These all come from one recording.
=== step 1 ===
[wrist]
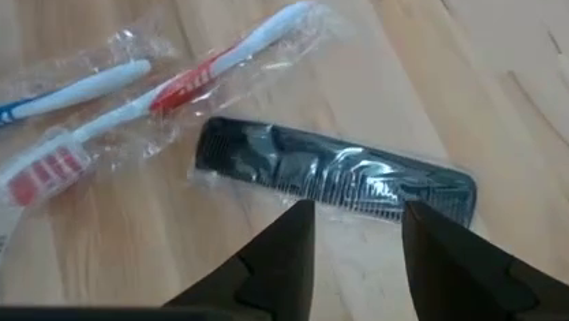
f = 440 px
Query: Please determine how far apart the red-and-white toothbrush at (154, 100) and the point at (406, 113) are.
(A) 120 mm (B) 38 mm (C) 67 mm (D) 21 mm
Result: A
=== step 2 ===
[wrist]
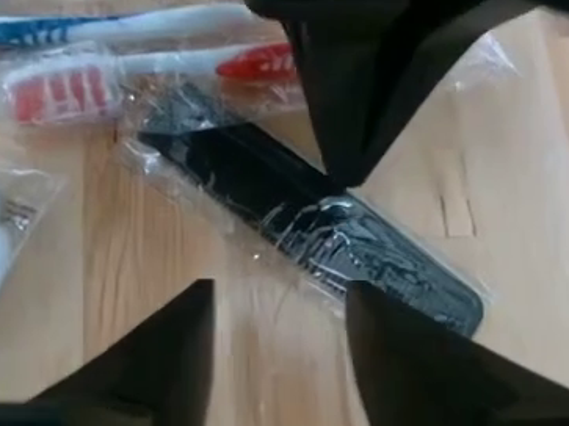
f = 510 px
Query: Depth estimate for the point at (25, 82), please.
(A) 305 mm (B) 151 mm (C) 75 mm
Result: B
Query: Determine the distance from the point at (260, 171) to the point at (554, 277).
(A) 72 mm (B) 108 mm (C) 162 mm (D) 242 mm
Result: B
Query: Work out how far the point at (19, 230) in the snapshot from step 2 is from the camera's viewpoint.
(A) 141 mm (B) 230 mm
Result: A
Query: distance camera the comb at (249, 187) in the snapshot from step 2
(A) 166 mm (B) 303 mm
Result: A
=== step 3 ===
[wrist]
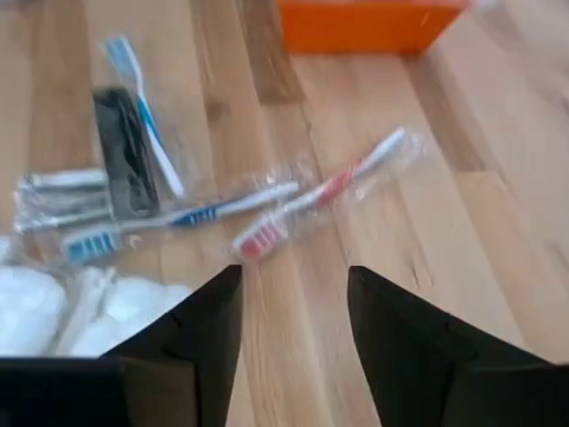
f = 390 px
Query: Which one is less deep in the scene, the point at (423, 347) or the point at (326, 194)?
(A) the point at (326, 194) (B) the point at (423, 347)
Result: B
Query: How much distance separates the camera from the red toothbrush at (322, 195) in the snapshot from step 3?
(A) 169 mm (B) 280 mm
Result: B
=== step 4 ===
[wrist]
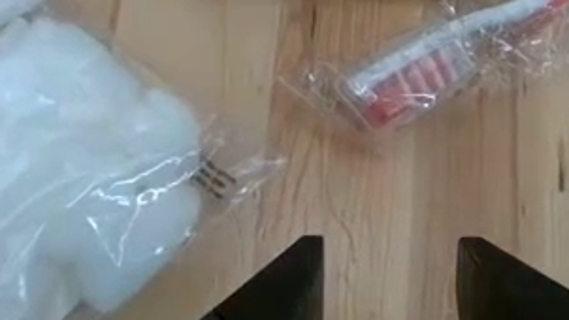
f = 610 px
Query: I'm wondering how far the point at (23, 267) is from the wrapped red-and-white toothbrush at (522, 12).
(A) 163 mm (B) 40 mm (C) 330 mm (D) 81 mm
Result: A
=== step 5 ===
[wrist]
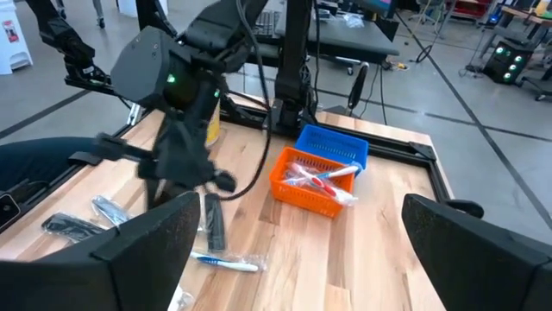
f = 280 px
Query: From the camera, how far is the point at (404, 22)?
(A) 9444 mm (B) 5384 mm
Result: B
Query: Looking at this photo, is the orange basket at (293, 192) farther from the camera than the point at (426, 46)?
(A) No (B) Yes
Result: A
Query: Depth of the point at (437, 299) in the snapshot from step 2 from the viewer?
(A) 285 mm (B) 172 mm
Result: B
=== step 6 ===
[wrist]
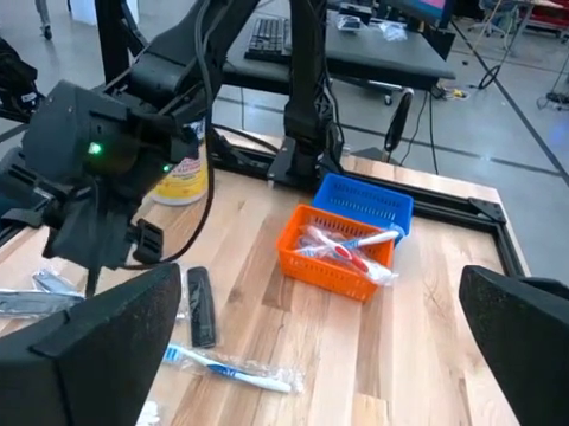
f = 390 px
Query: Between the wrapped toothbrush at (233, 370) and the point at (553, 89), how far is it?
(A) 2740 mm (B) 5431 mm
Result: B
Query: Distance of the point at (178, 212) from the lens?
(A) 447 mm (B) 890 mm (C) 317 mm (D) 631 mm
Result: D
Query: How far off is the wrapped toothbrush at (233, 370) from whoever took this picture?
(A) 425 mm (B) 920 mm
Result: A
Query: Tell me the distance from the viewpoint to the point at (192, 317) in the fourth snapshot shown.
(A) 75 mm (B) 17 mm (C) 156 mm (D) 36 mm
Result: C
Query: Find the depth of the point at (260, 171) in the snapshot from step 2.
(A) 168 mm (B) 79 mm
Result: A
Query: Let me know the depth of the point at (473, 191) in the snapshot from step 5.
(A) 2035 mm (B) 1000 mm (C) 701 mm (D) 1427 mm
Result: A
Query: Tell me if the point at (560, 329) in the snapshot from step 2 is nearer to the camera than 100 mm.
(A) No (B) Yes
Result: A
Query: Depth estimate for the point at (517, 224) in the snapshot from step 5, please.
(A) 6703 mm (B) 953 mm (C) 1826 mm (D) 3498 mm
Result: C
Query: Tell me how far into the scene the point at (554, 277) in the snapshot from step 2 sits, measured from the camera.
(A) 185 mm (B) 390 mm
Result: A
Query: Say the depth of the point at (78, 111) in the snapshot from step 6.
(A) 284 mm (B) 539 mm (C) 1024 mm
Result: A
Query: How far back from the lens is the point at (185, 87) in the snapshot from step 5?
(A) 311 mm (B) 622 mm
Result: A
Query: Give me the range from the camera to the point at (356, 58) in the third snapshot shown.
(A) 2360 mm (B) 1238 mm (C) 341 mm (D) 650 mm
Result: C
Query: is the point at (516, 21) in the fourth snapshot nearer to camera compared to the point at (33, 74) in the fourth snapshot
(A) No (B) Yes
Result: A
